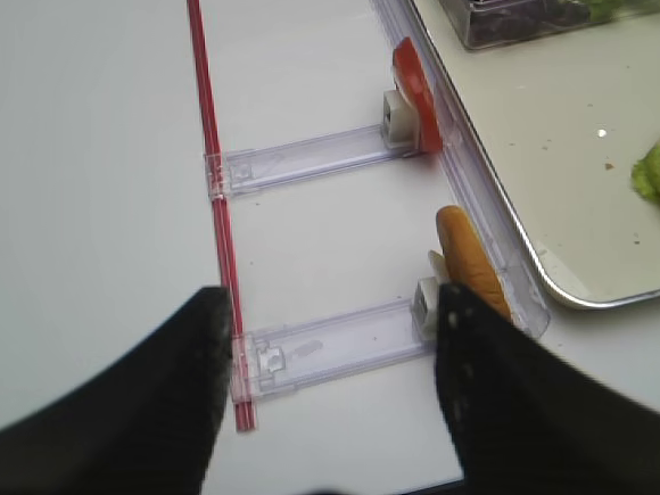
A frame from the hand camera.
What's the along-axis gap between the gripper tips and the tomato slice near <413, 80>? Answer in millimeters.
264 mm

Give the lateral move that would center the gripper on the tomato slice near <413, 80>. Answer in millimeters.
right: 56 mm

